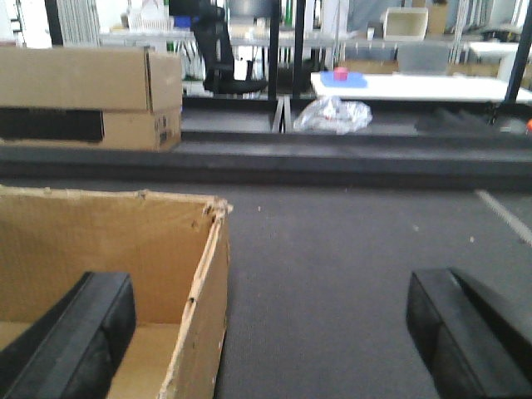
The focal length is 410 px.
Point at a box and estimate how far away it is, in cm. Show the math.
Location: (131, 79)
Edges: (90, 109), (91, 48)
Apparent span = √((91 − 90)² + (109 − 48)²) = 61 px
Actual span ≈ 12.5 cm
Distance from the camera = focal length × actual span ÷ apparent span = 410 × 12.5 ÷ 61 = 84.0 cm
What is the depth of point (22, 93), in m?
0.866
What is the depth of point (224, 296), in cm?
48.2
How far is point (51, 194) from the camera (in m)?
0.459
